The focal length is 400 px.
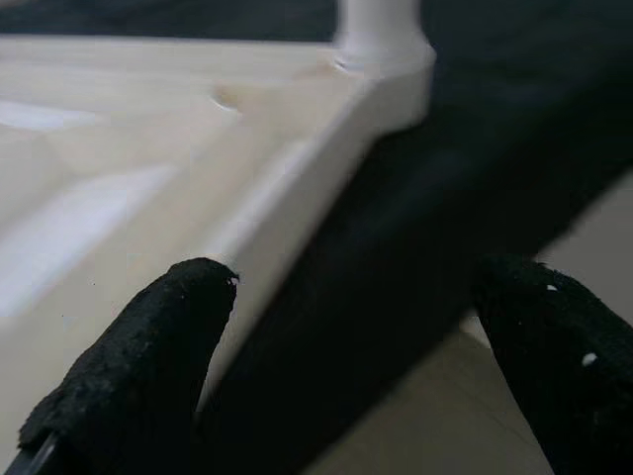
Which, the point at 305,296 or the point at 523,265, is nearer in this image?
the point at 523,265

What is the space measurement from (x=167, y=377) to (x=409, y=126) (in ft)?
0.61

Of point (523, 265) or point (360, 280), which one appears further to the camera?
point (360, 280)

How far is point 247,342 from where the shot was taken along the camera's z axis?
140 millimetres

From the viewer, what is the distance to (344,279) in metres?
0.16

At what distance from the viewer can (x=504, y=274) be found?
0.09 m

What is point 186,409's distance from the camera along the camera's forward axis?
7.4cm

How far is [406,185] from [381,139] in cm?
3.8

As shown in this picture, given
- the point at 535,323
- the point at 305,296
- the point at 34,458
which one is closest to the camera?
the point at 34,458

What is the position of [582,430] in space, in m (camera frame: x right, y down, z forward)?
(0.041, 0.030, 0.063)

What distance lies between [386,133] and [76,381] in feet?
0.61

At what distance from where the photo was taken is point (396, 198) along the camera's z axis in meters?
0.18

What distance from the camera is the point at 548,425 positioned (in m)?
0.07

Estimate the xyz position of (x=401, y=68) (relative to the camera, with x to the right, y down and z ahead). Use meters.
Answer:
(0.040, -0.082, 0.197)

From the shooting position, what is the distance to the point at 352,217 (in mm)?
174

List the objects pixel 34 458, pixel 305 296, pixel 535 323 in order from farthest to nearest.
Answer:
pixel 305 296
pixel 535 323
pixel 34 458

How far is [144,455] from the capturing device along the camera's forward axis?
0.203ft

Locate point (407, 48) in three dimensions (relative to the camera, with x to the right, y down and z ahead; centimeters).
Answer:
(4.4, -9.2, 19.8)

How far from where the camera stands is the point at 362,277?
0.16 m

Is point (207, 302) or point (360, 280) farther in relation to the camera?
point (360, 280)

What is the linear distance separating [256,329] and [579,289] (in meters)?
0.10

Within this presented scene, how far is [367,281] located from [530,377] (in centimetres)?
9.1
